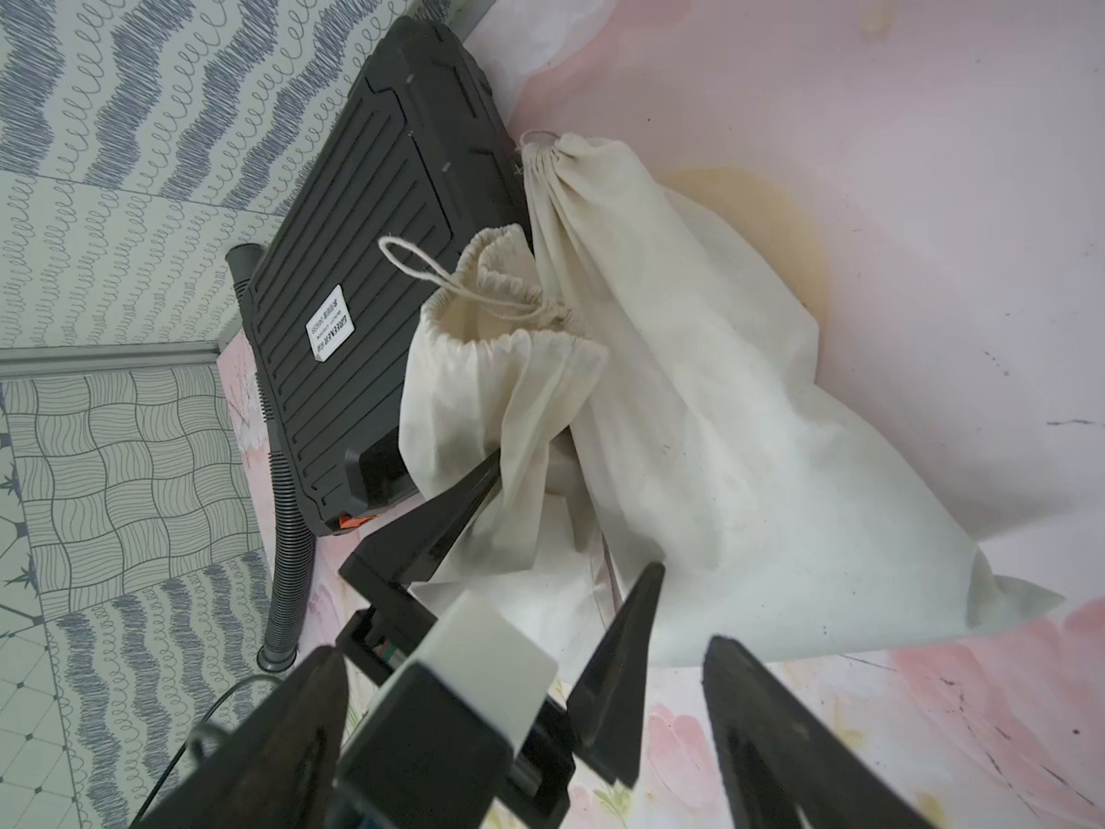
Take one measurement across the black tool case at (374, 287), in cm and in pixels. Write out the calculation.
Actual size ≈ 38.6 cm
Opposite edges: (294, 474), (472, 60)
Apparent size = √((472 − 294)² + (474 − 60)²) = 451 px
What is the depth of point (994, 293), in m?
0.21
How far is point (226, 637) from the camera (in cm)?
73.8
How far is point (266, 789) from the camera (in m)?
0.07
